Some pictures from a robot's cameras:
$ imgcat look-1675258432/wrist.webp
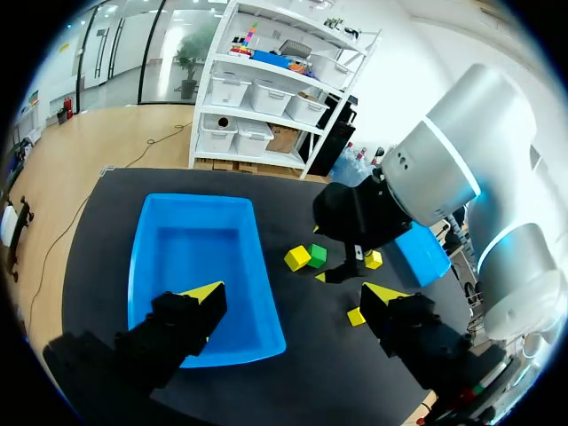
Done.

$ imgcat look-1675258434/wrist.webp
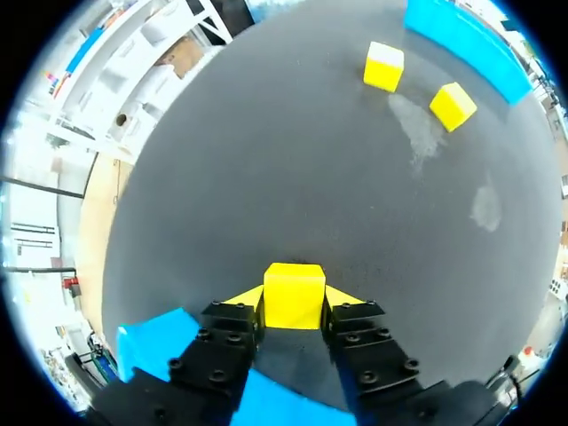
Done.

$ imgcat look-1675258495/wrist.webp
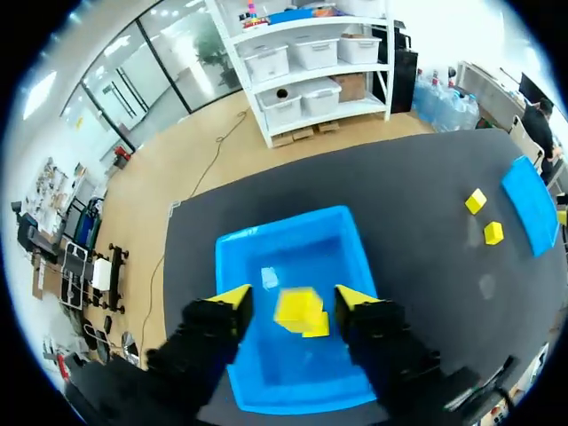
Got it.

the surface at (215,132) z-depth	176.5 cm.
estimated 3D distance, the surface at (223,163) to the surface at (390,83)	157.8 cm.
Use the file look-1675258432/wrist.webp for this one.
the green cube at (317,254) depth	33.2 cm.
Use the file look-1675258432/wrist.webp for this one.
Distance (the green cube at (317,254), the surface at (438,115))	28.6 cm.
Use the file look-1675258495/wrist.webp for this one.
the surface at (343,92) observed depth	125.8 cm.
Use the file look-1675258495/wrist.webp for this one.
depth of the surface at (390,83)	106.9 cm.
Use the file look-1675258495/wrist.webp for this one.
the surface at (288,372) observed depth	18.9 cm.
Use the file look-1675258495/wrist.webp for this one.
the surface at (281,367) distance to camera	19.4 cm.
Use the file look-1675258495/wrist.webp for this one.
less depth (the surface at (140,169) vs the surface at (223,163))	The surface at (223,163).
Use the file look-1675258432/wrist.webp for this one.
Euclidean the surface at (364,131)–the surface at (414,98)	105.2 cm.
